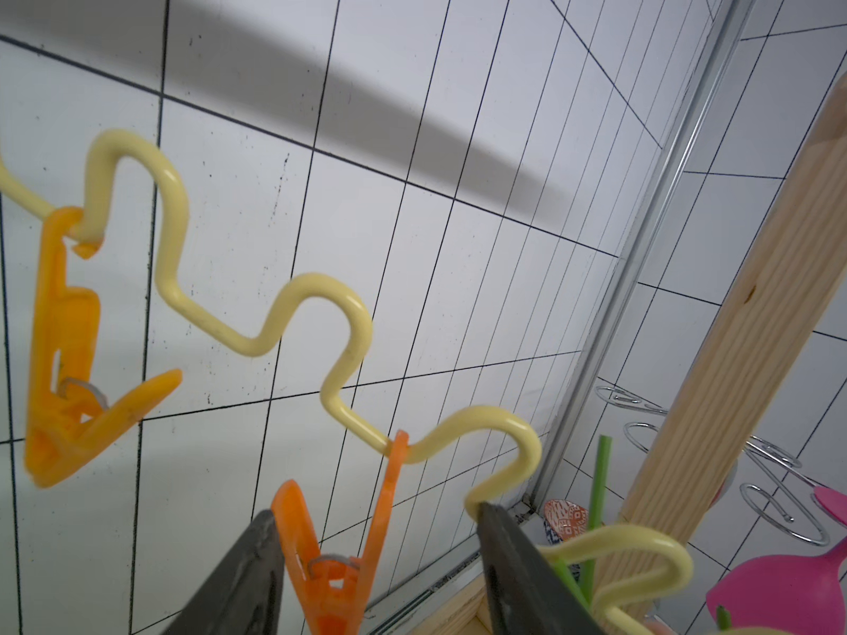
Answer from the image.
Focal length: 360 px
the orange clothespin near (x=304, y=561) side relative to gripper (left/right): Left.
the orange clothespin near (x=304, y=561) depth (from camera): 0.09 metres.
